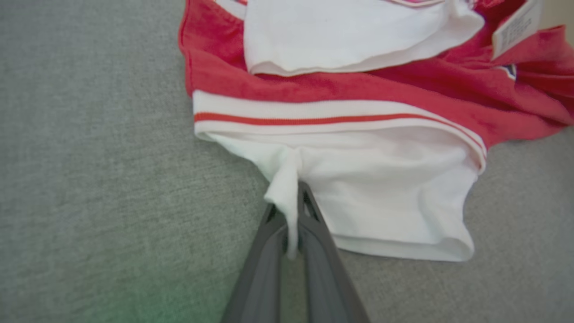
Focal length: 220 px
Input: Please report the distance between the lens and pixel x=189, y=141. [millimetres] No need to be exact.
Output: approximately 100 mm
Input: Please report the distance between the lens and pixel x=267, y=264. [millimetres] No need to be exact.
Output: approximately 64 mm
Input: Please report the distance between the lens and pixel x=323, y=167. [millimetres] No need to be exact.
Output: approximately 98 mm
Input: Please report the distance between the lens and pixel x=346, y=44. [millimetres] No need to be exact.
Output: approximately 125 mm
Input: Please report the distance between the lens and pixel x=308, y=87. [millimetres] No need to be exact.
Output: approximately 115 mm
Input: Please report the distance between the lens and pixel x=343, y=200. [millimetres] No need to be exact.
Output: approximately 98 mm
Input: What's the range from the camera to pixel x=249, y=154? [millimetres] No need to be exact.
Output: approximately 97 mm
